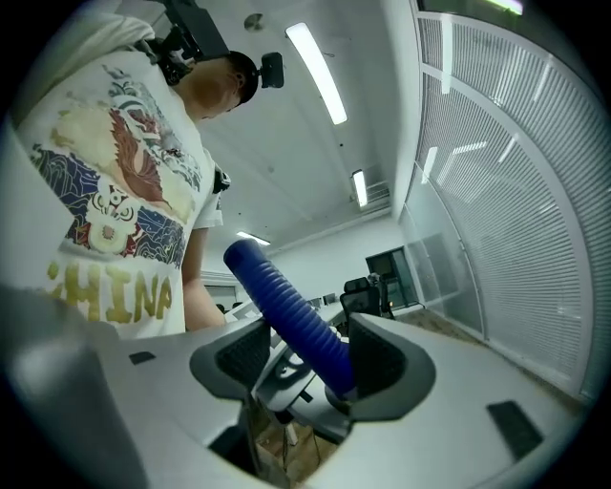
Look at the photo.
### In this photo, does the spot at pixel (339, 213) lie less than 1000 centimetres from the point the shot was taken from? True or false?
true

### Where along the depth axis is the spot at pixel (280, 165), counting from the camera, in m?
2.712 metres

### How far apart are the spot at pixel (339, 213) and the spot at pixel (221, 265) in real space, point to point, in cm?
431.4 centimetres

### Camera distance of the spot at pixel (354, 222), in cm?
437.6 centimetres

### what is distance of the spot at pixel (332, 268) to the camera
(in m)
4.452 metres

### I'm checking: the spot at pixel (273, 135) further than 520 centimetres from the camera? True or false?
false

